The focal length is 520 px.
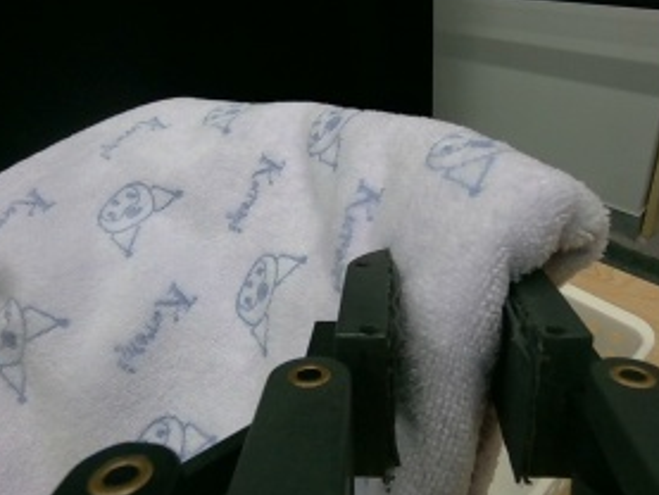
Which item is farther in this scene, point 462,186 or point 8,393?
point 8,393

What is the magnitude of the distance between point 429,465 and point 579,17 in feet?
4.467

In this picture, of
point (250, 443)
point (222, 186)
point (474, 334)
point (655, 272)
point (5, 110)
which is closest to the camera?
point (250, 443)

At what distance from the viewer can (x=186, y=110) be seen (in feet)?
0.625

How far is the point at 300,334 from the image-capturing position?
4.35 inches

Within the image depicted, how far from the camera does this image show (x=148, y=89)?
1004mm

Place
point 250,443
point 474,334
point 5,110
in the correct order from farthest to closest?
point 5,110, point 474,334, point 250,443

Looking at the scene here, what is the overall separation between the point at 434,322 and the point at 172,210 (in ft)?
0.323

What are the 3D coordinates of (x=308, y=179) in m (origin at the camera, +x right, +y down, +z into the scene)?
(-0.005, -0.018, 0.141)

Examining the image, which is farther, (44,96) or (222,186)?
(44,96)

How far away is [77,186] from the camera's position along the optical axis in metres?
0.177

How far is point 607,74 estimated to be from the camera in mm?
1187

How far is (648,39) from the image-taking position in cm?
109.0

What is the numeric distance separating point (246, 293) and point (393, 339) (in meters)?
0.051

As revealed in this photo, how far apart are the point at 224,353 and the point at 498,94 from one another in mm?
1461

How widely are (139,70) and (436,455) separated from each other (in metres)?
1.029

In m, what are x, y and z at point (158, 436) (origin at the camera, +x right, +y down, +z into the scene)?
(-0.037, 0.042, 0.117)

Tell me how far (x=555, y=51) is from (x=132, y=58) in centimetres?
96.6

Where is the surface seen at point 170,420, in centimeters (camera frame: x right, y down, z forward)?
(-3.5, 3.9, 11.9)

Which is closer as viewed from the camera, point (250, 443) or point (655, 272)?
point (250, 443)

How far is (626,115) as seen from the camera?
120.5 cm

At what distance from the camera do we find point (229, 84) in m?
1.096

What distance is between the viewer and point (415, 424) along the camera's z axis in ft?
0.281
